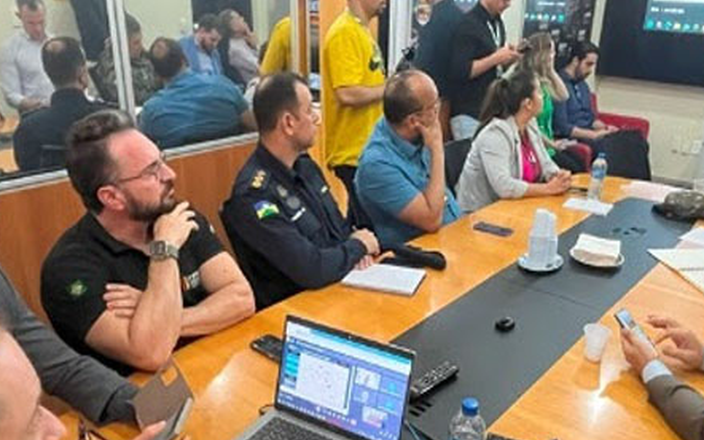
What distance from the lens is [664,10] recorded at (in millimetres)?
5850

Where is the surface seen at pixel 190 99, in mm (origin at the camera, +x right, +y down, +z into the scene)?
(-871, -633, 3697)

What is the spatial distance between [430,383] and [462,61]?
9.91 ft

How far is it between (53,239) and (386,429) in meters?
2.41

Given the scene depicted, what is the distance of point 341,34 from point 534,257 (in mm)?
1842

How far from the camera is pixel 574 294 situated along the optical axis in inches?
89.8

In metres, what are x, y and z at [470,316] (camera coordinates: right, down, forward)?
(0.39, 0.32, 2.06)

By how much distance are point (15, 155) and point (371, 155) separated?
162 cm

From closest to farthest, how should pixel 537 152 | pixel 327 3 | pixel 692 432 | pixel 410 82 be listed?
pixel 692 432, pixel 410 82, pixel 537 152, pixel 327 3

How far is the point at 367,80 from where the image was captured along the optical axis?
3707mm

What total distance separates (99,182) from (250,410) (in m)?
0.84

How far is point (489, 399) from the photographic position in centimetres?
162

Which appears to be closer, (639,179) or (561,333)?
(561,333)

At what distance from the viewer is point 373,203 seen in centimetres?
283

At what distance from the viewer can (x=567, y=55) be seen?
18.9 ft

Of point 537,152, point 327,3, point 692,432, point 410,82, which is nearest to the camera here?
point 692,432

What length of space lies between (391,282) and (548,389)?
29.2 inches

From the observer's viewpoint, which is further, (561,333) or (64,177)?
(64,177)

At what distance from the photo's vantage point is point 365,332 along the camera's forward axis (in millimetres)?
1914

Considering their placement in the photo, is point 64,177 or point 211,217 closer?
point 64,177

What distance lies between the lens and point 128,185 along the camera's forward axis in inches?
75.6

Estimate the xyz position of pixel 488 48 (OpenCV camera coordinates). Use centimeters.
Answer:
(89, -108, 430)

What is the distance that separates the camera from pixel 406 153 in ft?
9.50
